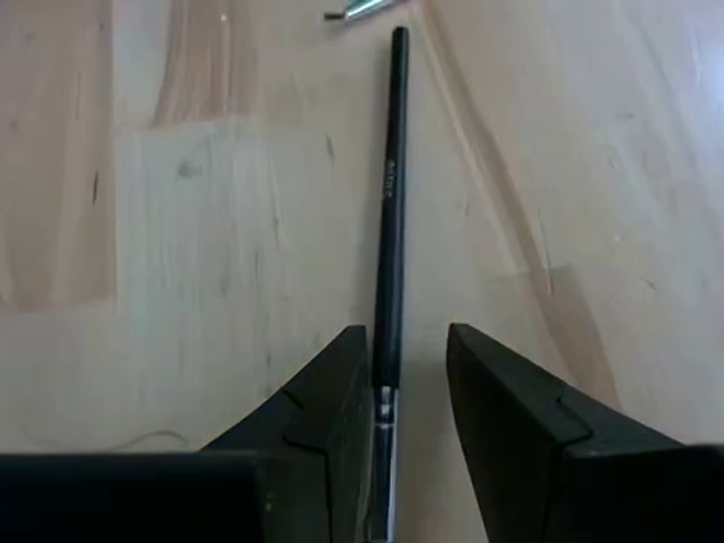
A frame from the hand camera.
(1) Does the gap between the lens and the surface at 700,297 exceed 8 inches? Answer in JSON.
Solution: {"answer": false}
(2) How far from the camera would you say the surface at 361,474 is (inches)? Answer in JSON.
Solution: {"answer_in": 3.5}
(3) If I'm looking through this camera, how far away is the surface at 587,24 (inches)? Answer in JSON.
Solution: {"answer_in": 5.7}
(4) Camera distance of the surface at 674,157 (inches)? Answer in JSON.
Solution: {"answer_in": 5.1}
